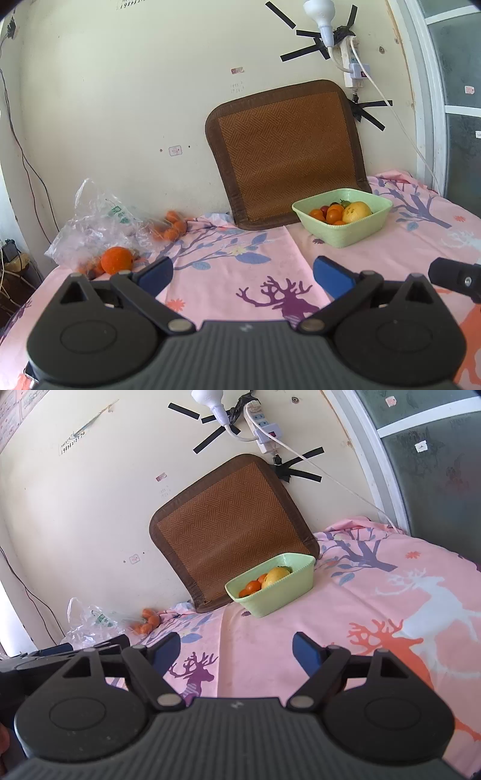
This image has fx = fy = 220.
1. Give me the range from the camera to the spot at pixel (361, 146). (Unit: mm)
577 millimeters.
2. does the brown mat at (285, 153) sit closer to the lens than the pink bedsheet at (270, 249) does
No.
3. From where this photo was taken, how far away is the small oranges at (173, 227)? (Unit: mm)
567 millimeters.
4. closer one? the big orange at (116, 259) / the spot at pixel (414, 262)
The spot at pixel (414, 262).
5. Checking: how far is the plastic bag at (96, 222) from my camera right now? (Unit: mm)
470 millimeters.
6. Which is more close to camera, the spot at pixel (378, 238) or the spot at pixel (137, 133)?
The spot at pixel (378, 238).
7. Please determine how far apart the brown mat at (285, 153) and the plastic bag at (96, 222) are. (Unit: mm)
517 millimeters.
8. i need the depth for the spot at pixel (183, 253)
(Unit: mm)
470 millimeters.
